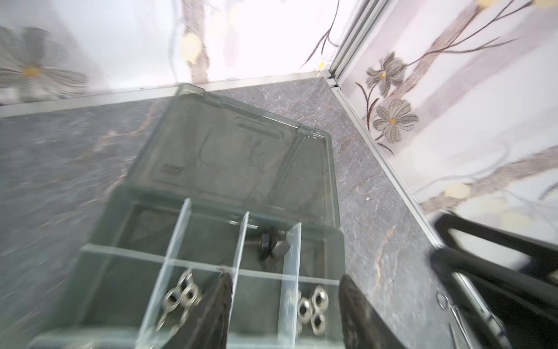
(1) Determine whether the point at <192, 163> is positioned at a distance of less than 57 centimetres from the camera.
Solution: yes
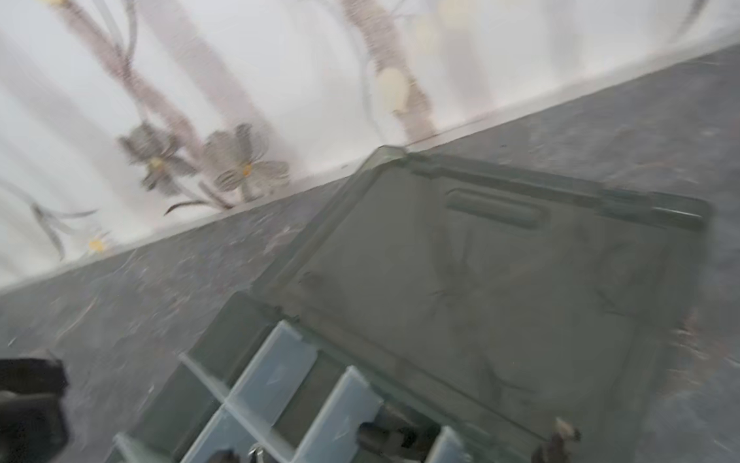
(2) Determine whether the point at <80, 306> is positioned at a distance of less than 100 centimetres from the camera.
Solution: yes
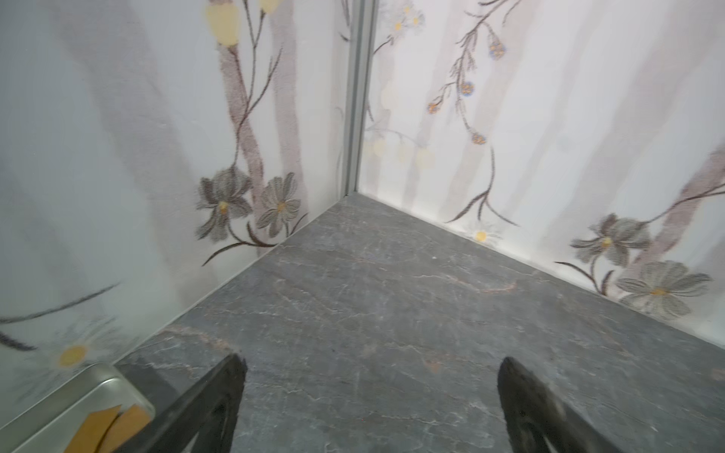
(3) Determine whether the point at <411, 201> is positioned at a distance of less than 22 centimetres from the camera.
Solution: no
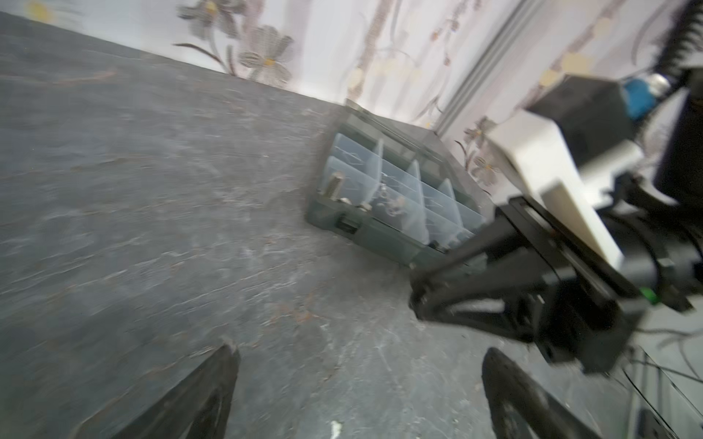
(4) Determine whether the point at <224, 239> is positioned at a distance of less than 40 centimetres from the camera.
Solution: yes
